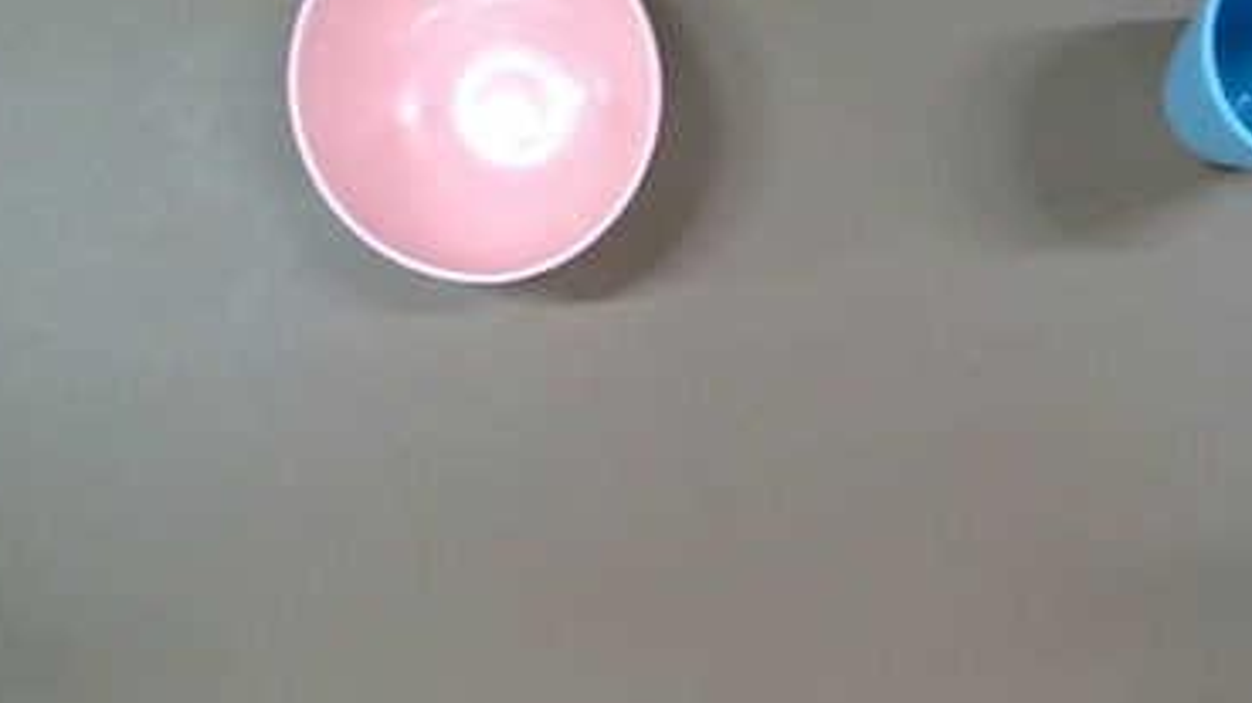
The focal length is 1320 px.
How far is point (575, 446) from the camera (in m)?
0.548
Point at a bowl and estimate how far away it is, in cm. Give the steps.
Location: (473, 49)
Endpoints: (290, 86), (659, 86)
Apparent size = 659 - 290 = 369 px
True size ≈ 13.5 cm
Distance = focal length · true size / apparent size = 1320 · 13.5 / 369 = 48.3 cm
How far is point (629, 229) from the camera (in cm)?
53.3
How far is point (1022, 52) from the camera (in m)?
0.514
